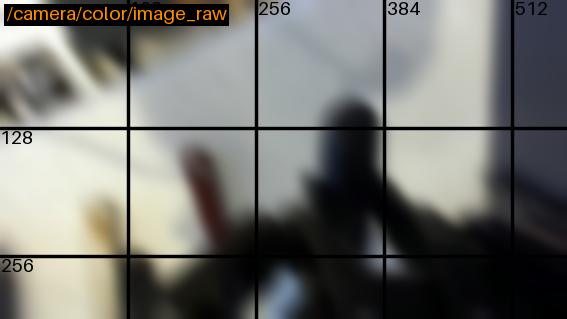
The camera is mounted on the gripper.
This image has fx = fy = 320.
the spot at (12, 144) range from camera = 20.1 centimeters
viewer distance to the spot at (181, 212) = 26.6 centimeters
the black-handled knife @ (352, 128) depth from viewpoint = 14.3 centimeters
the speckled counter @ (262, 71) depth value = 23.9 centimeters
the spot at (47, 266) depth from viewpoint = 24.3 centimeters
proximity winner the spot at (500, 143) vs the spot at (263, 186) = the spot at (263, 186)
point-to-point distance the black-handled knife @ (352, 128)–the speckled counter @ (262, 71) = 11.9 centimeters
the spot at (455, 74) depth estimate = 31.1 centimeters
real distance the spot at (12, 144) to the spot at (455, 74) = 35.6 centimeters
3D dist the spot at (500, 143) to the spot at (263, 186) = 26.9 centimeters
